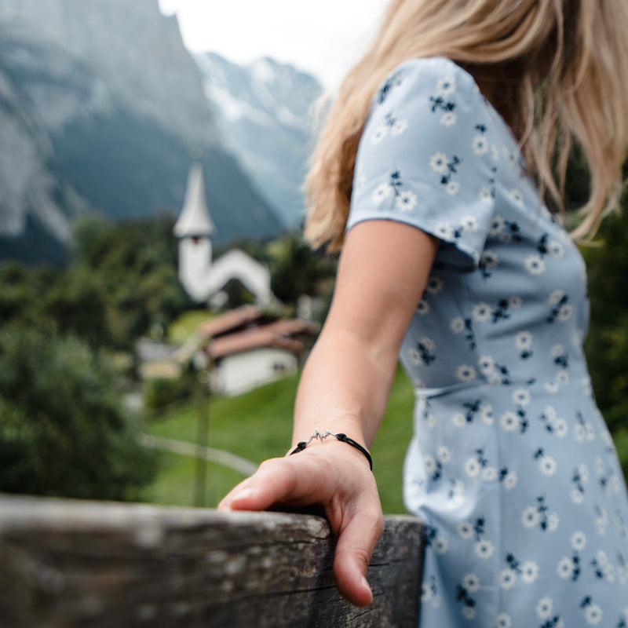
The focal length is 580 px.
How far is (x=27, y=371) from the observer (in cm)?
1127

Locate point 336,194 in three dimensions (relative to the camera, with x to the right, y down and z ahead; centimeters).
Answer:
(3, -14, 66)

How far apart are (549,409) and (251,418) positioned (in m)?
19.0

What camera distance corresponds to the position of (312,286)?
77.2 ft

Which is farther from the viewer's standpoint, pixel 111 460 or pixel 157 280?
pixel 157 280

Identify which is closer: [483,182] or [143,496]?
[483,182]

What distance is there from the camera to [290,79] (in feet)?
210

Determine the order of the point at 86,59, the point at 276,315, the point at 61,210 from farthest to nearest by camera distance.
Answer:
the point at 86,59 > the point at 61,210 > the point at 276,315

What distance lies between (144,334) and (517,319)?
103 ft

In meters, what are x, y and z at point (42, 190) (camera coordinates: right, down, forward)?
(-21.60, -9.85, 46.09)

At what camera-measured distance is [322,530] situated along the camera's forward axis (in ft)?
1.00

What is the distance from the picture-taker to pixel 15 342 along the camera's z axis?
1133 centimetres

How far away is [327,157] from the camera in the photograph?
64 centimetres

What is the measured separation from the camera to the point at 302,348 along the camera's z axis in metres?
25.2

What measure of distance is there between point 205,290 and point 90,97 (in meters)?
29.8

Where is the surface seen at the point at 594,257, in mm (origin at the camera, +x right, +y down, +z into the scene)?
(1770, -359, 3650)

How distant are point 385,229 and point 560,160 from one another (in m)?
0.35

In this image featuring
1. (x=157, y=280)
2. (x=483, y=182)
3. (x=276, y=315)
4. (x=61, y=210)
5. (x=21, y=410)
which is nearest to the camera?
(x=483, y=182)

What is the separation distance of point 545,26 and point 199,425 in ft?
65.3

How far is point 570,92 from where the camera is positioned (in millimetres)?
690

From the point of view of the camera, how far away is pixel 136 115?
203ft

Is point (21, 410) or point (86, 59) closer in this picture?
point (21, 410)

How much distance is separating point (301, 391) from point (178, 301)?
3613cm
